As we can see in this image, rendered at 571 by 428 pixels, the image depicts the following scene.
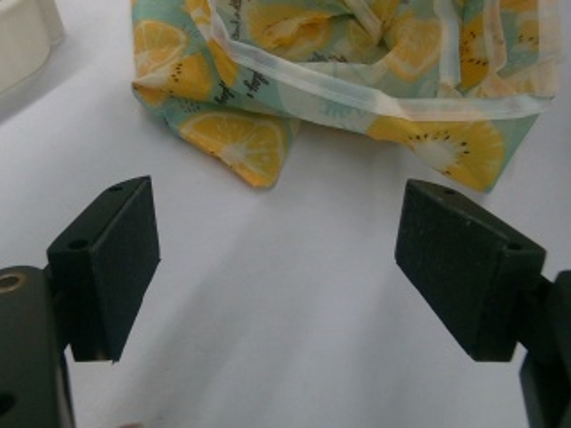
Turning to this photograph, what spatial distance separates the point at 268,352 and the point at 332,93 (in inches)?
3.76

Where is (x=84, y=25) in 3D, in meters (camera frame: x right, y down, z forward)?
(-0.109, -0.102, 0.200)

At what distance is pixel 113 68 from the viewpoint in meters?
0.190

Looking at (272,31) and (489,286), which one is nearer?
(489,286)

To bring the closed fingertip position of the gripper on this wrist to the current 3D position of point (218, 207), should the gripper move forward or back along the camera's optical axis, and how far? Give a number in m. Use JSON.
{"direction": "forward", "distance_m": 0.056}

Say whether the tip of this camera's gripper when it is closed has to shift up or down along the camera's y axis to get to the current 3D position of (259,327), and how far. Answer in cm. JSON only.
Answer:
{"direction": "down", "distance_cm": 4.7}

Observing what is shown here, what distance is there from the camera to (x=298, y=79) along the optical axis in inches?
5.57

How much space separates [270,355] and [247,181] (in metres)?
0.072

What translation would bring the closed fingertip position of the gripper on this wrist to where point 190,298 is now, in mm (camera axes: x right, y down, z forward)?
(-31, 37, 36)

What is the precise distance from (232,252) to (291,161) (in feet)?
0.177

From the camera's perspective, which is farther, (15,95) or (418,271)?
(15,95)

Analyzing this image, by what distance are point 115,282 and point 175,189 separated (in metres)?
0.090

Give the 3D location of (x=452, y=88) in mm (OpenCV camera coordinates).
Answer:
(67, -51, 163)

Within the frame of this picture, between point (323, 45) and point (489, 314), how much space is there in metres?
0.158

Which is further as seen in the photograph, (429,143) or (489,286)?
(429,143)

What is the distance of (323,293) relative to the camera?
155 millimetres

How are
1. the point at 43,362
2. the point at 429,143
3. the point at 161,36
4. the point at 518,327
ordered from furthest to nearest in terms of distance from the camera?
the point at 161,36
the point at 429,143
the point at 518,327
the point at 43,362

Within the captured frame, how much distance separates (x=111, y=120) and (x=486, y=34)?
177 mm

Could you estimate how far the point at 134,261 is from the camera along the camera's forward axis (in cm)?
9.0

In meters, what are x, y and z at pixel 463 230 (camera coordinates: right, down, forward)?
(0.038, 0.004, 0.086)

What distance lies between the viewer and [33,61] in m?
0.172

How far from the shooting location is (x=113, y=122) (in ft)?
0.574

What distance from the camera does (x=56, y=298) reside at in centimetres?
7.0

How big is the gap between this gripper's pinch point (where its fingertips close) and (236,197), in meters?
0.063

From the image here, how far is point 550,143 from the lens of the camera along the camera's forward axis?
22.2cm

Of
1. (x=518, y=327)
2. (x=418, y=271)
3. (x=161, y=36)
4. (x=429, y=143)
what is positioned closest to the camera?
(x=518, y=327)

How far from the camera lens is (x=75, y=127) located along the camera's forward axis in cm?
17.0
